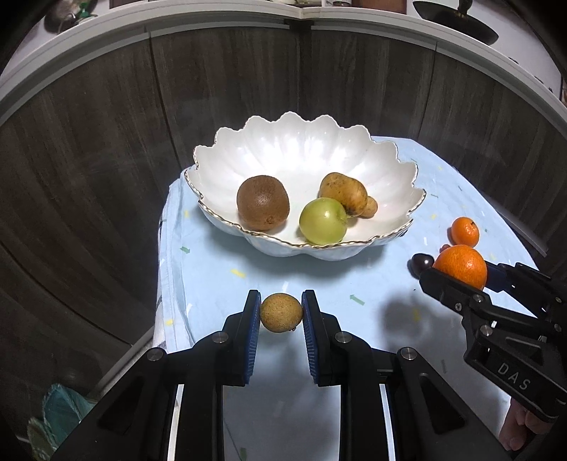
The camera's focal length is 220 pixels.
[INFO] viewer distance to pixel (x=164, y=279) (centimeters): 20.4
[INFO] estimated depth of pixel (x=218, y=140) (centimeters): 27.8
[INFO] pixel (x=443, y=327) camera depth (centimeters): 16.4
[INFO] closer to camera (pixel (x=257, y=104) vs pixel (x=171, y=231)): pixel (x=171, y=231)
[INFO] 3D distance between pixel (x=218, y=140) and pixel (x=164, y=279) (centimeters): 20.0
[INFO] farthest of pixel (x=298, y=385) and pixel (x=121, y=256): pixel (x=121, y=256)
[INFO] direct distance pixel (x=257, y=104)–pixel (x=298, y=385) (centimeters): 57.7
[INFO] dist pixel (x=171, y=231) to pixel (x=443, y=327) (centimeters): 32.6
